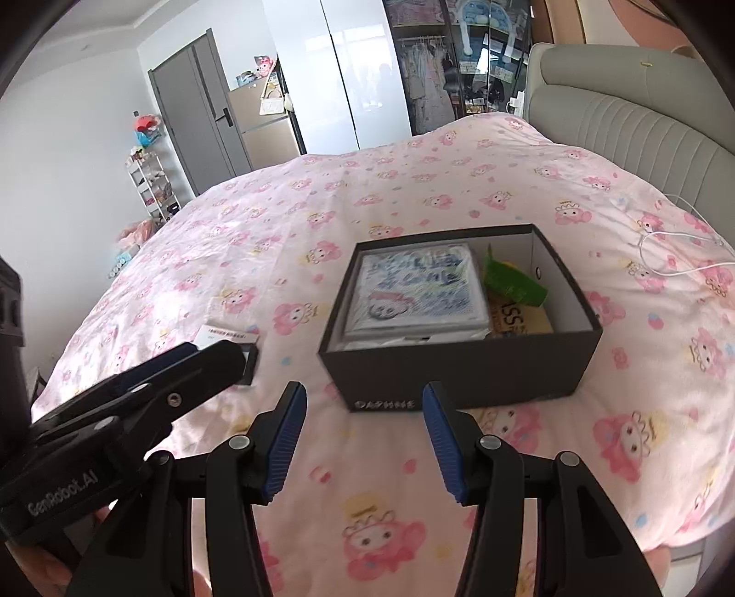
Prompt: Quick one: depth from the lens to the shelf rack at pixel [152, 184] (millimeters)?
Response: 1893 mm

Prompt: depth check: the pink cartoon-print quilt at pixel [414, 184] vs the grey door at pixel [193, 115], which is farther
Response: the grey door

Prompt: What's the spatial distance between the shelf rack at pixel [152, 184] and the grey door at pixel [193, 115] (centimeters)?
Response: 83.3 cm

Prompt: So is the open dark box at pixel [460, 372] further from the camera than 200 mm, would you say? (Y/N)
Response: Y

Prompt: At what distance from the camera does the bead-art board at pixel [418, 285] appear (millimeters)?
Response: 369 mm

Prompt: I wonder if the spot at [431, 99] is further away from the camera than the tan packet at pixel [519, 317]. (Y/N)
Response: Y

